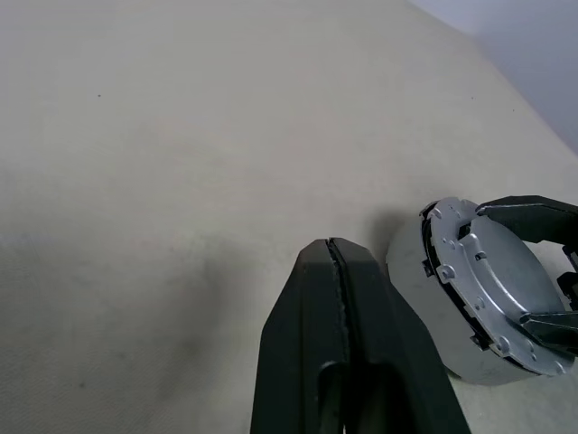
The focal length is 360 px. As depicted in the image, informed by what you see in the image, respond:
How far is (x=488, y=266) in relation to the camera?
0.512 ft

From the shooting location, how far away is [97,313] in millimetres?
115

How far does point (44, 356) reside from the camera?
0.103 metres

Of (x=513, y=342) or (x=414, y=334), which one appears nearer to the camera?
(x=414, y=334)

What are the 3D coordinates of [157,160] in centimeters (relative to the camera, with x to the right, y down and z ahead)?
(-6.0, -2.6, 16.3)

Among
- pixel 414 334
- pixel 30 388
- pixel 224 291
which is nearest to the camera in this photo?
pixel 414 334

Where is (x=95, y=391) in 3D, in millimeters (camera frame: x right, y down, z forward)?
(-57, 51, 103)

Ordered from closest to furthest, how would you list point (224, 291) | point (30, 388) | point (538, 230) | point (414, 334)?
point (414, 334) → point (30, 388) → point (224, 291) → point (538, 230)

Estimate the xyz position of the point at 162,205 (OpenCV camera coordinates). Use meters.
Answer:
(-0.053, -0.005, 0.150)

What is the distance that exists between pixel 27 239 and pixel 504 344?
182 millimetres

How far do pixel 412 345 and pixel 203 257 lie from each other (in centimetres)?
10.1

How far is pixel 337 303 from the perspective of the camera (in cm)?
6.6

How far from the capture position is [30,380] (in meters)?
0.098

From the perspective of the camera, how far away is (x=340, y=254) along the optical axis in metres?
0.078

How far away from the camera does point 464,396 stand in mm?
167

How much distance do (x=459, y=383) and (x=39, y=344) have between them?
6.83 inches

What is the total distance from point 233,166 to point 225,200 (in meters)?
0.022

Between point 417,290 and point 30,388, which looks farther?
point 417,290

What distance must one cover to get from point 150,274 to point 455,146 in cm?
30.7

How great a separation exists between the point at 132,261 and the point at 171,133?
7.3 cm

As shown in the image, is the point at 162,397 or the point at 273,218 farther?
the point at 273,218

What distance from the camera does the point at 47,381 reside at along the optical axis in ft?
0.327

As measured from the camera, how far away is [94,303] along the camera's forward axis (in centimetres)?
11.7
